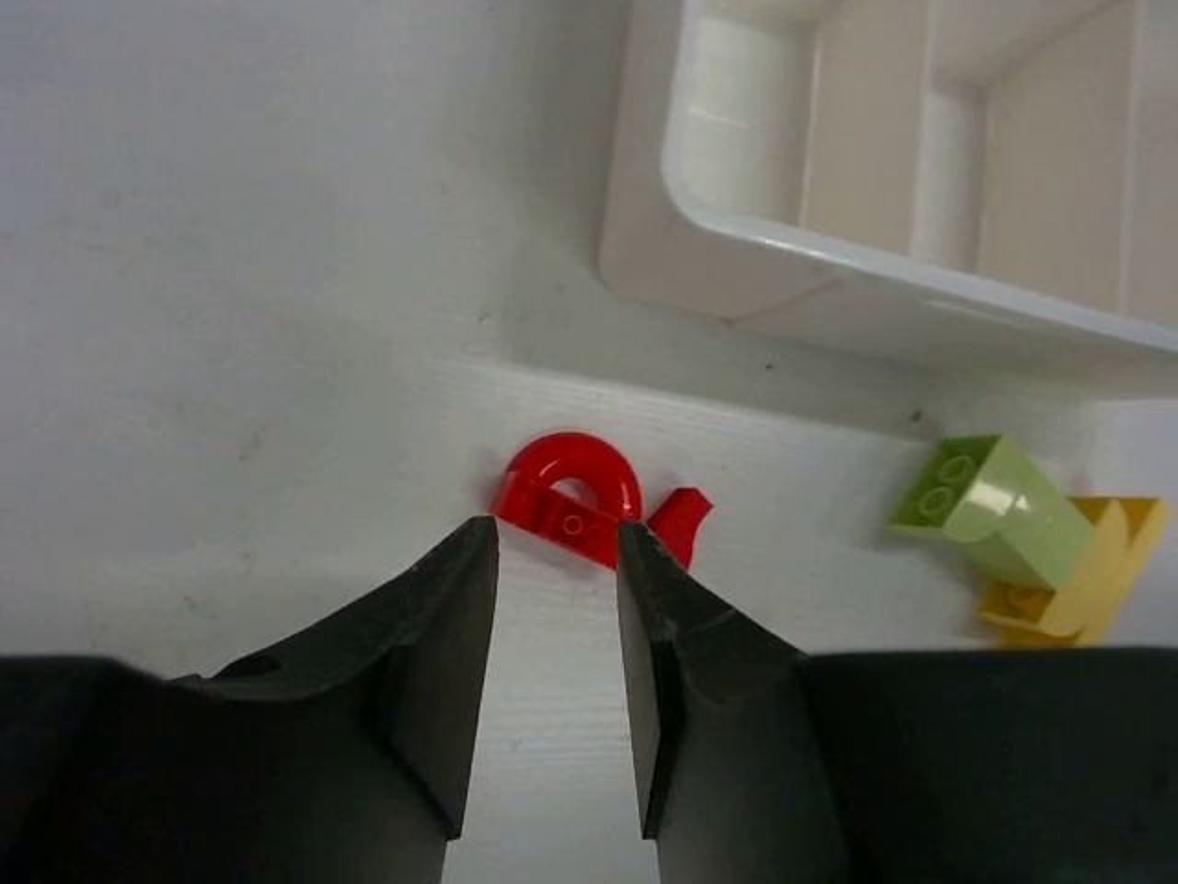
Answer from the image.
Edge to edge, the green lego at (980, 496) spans 0.047 m.
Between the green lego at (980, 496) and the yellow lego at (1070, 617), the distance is 0.063 m.
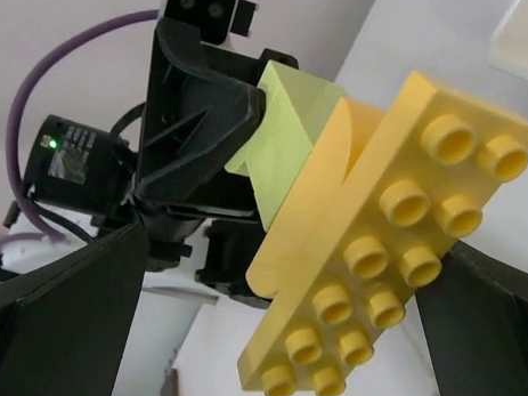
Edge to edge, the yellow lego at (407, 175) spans 0.041 m.
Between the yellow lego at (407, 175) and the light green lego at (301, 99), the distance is 0.064 m.
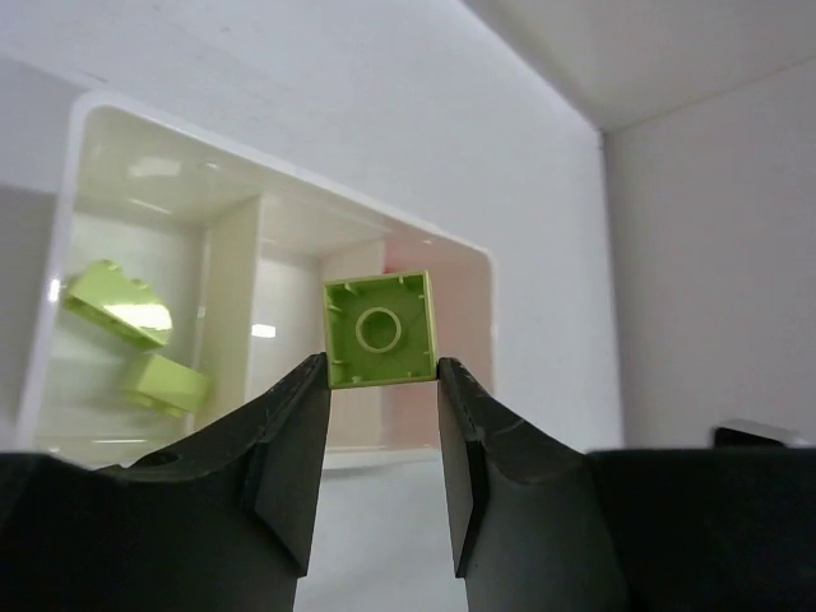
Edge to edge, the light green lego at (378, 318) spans 0.032 m.
